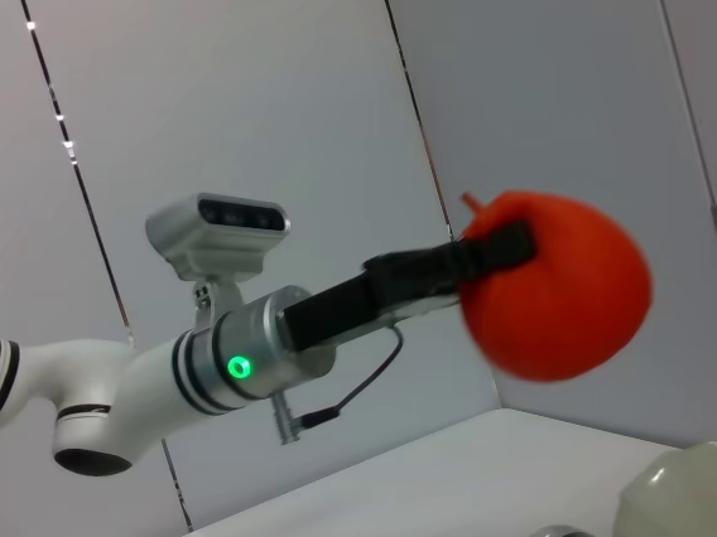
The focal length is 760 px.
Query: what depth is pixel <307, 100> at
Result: Approximately 92 cm.
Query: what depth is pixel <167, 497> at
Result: Approximately 85 cm.
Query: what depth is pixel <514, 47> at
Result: Approximately 76 cm.
